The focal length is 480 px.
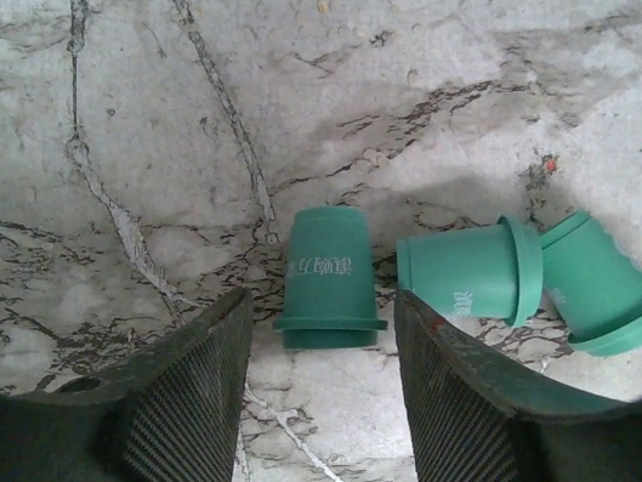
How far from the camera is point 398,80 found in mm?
175

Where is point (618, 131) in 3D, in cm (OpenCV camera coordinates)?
(11.3, -4.1, 17.7)

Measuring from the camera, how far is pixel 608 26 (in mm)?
179

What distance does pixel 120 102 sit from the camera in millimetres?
171

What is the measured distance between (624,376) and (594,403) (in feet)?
0.440

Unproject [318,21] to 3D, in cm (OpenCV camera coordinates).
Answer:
(-0.1, -8.1, 17.5)

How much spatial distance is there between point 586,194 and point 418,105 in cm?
7.2

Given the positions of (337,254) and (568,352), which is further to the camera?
(568,352)

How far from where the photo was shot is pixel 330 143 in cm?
17.3

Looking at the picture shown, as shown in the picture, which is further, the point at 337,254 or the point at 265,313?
the point at 265,313

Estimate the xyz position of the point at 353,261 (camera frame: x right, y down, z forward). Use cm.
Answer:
(1.0, 0.6, 14.3)

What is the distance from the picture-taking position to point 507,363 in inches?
3.47

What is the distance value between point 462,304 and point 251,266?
0.073 meters

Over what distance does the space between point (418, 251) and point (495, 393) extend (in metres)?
0.082

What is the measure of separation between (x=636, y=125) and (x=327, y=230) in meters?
0.129

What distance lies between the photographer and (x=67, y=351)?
0.166 meters

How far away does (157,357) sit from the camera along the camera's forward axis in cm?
9.0

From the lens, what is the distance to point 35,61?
170mm

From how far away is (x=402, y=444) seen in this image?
169 mm

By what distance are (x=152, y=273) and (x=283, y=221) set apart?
50 millimetres
